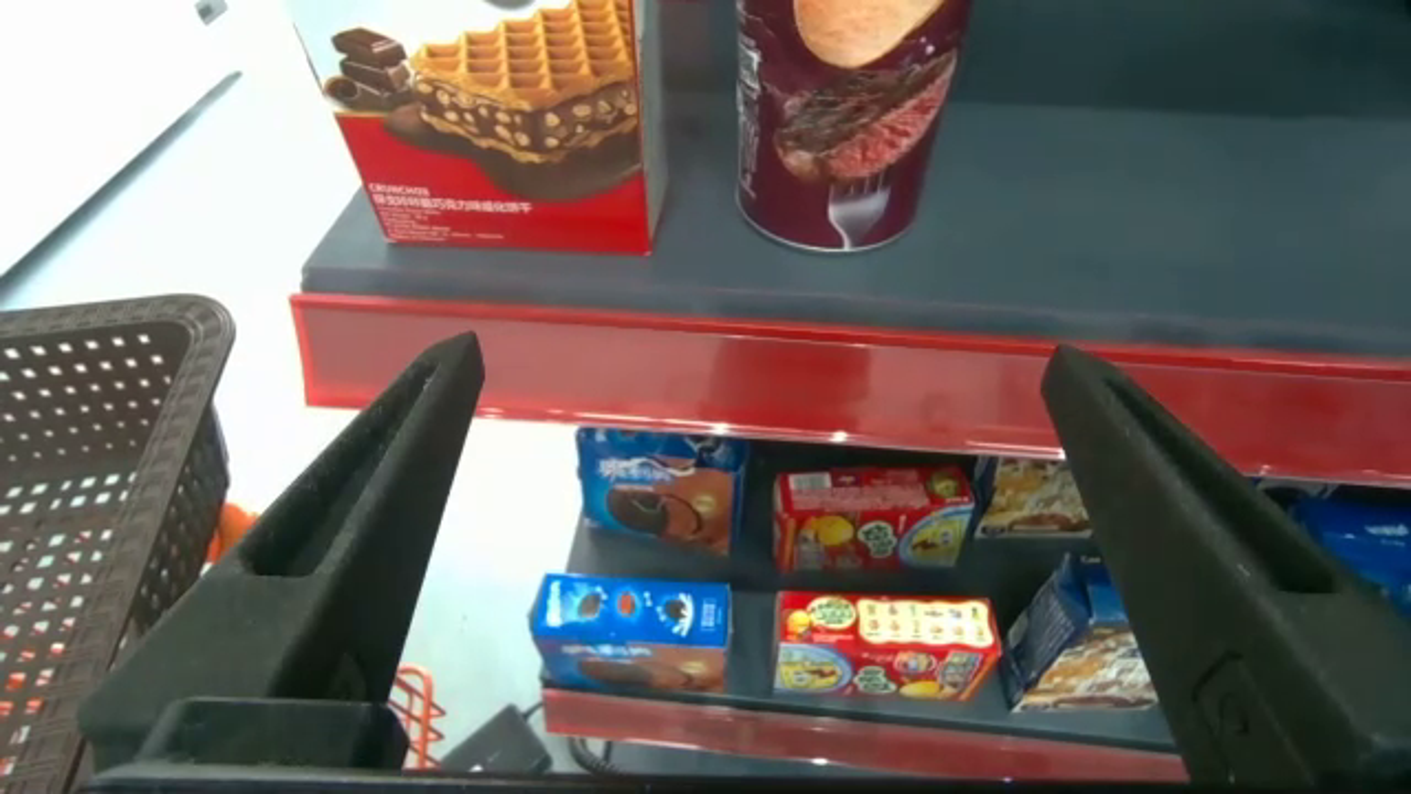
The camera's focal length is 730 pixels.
Input: how far away is the can @ (845, 58) from the orange box @ (905, 647)
In centimeters, please.
Output: Straight-line distance, the orange box @ (905, 647) to the can @ (845, 58): 38.1 cm.
Input: Length of the orange box @ (905, 647)? In centimeters, please.
Output: The estimate for the length of the orange box @ (905, 647) is 14.2 cm.
Input: Which one is closer to the lens, the can or the orange box @ (905, 647), in this image?
Output: Between the can and the orange box @ (905, 647), the one closer to the camera is the can.
